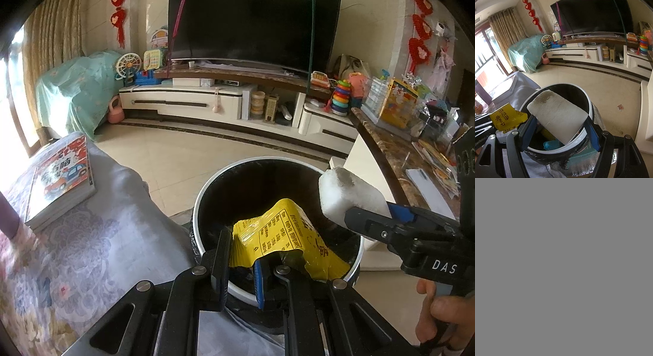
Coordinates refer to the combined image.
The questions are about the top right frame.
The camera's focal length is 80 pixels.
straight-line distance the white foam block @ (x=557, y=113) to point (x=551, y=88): 15.6 cm
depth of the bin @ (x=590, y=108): 14.9 cm
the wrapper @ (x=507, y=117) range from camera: 10.4 cm
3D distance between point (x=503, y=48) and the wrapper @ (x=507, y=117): 234.7 cm
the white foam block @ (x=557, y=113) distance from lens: 9.0 cm
